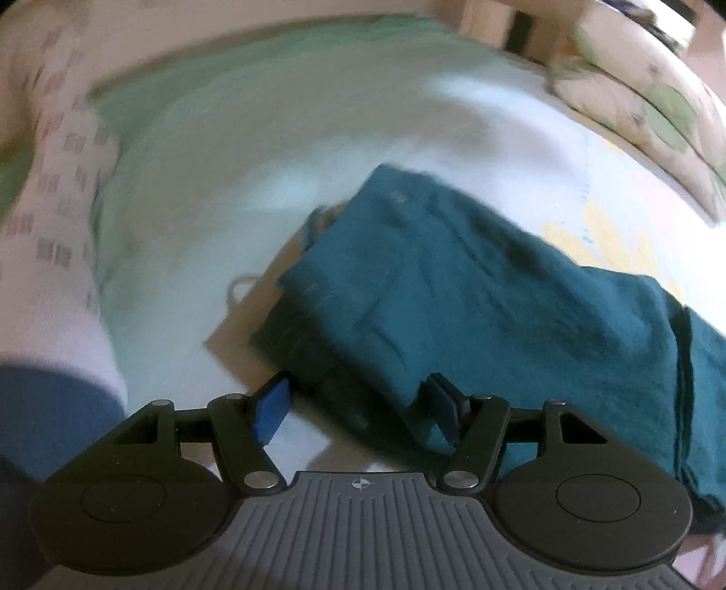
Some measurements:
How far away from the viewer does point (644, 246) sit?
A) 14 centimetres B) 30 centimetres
B)
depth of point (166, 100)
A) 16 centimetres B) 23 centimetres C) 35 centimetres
C)
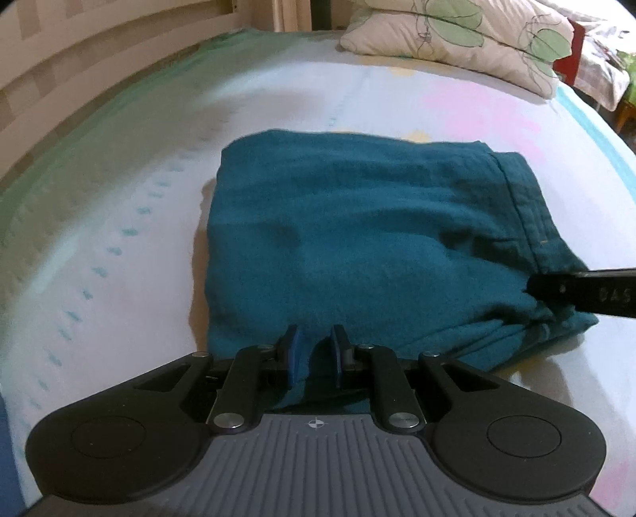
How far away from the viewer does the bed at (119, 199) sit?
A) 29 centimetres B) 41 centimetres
A)
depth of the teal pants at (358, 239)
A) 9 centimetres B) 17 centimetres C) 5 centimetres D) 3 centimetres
B)
